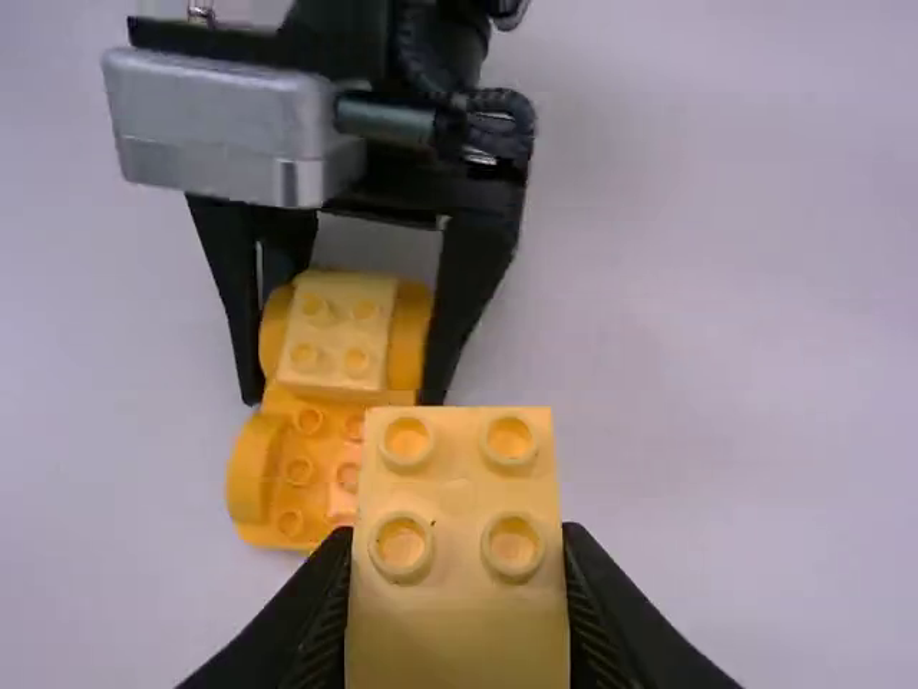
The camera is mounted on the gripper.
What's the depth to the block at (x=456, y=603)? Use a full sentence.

The scene depth at the block at (x=456, y=603) is 8.1 cm.

